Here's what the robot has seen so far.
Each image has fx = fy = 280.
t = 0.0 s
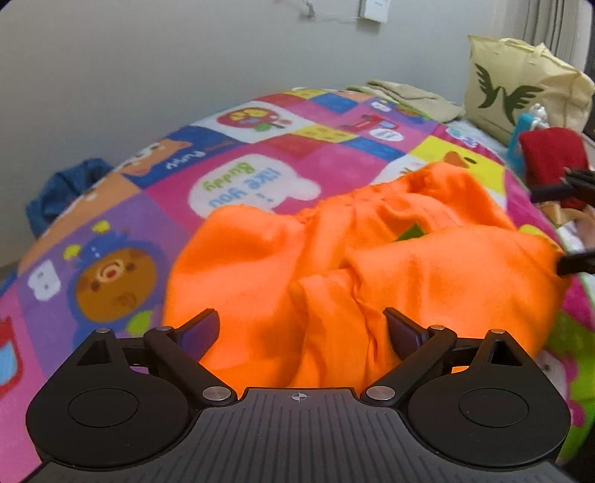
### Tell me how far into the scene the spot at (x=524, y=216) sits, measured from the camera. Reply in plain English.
Around 13.7 inches.

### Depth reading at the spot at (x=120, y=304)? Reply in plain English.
The spot at (x=120, y=304) sits about 7.2 inches away.

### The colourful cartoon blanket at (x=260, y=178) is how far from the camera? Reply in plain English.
Maybe 12.9 inches.

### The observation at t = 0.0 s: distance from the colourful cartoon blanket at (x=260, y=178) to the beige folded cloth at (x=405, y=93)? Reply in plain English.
Estimated: 24.7 inches.

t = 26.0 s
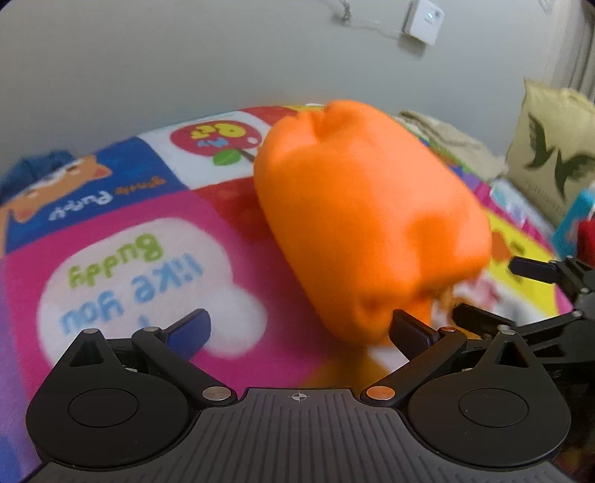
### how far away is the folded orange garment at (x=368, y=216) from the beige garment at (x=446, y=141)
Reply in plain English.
The distance is about 20.9 inches.

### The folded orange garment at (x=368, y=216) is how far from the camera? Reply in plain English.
I'd say 5.0 inches.

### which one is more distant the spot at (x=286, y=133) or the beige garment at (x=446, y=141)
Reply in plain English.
The farther one is the beige garment at (x=446, y=141).

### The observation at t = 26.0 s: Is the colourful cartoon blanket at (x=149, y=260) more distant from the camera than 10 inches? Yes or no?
no

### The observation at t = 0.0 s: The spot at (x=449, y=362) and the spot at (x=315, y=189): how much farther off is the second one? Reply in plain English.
Close to 9.6 inches.

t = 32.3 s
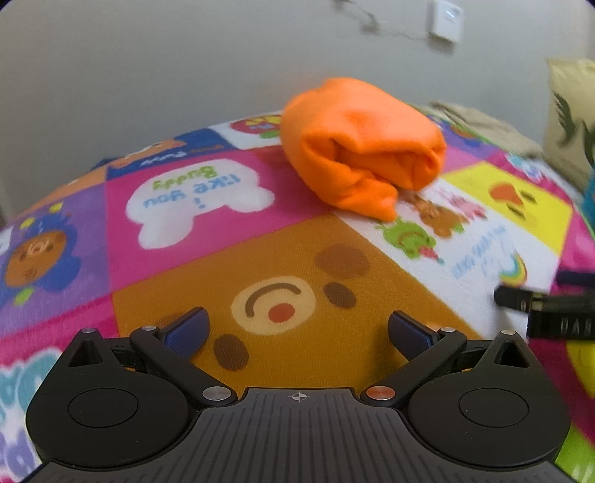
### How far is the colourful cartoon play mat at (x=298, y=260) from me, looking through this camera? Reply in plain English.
Its depth is about 7.6 inches.

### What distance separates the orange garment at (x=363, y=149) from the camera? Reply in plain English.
7.9 inches.

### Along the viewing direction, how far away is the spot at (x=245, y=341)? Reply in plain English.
Maybe 5.6 inches.

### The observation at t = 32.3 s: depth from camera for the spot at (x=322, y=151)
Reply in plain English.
It's about 7.7 inches away.

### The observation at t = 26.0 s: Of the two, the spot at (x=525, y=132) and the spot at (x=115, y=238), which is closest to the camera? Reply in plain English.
The spot at (x=115, y=238) is closer.

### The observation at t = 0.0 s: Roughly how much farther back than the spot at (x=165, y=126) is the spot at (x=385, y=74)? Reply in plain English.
Looks like 10.5 inches.

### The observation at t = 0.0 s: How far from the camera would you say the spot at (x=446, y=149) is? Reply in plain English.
The spot at (x=446, y=149) sits about 19.6 inches away.

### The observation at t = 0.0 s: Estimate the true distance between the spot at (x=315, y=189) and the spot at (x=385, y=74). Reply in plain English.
I'd say 40.5 inches.

